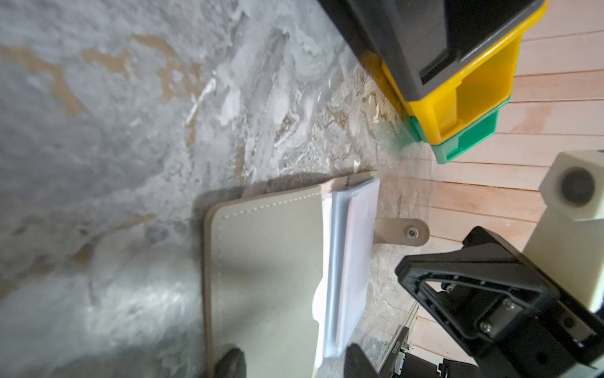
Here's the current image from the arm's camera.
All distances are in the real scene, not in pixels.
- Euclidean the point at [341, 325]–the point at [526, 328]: 12.4 centimetres.
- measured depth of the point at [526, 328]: 16.8 centimetres.
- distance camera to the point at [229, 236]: 8.2 centimetres.
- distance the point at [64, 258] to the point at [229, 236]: 4.0 centimetres.
